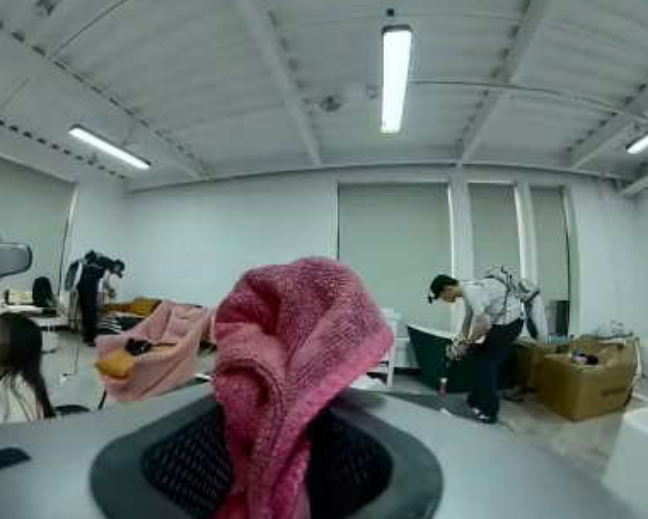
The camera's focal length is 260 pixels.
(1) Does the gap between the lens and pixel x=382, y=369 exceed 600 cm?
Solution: no
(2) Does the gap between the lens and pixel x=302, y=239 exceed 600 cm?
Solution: no
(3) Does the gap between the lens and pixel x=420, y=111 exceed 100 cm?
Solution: yes
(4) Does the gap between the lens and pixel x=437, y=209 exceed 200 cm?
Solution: yes
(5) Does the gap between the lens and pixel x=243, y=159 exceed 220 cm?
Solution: yes
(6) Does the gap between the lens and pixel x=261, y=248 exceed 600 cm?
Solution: no
